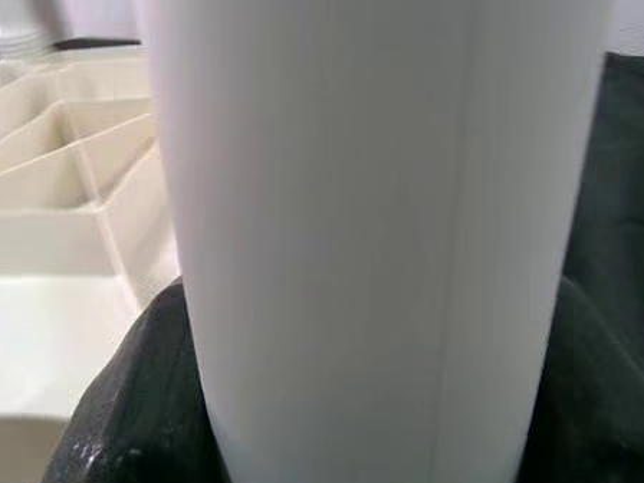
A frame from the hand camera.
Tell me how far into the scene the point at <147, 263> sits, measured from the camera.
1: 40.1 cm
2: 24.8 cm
2
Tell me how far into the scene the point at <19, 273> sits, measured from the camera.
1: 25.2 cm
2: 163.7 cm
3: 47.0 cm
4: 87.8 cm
1
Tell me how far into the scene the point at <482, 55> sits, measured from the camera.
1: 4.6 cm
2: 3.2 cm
1
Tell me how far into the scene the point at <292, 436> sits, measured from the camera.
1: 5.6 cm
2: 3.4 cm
1
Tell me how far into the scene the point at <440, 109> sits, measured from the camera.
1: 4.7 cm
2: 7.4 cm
1
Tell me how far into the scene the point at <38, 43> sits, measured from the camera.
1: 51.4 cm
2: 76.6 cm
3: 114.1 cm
1
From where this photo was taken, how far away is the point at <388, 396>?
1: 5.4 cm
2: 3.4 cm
1
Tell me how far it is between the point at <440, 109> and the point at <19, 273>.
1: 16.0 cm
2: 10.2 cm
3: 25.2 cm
3
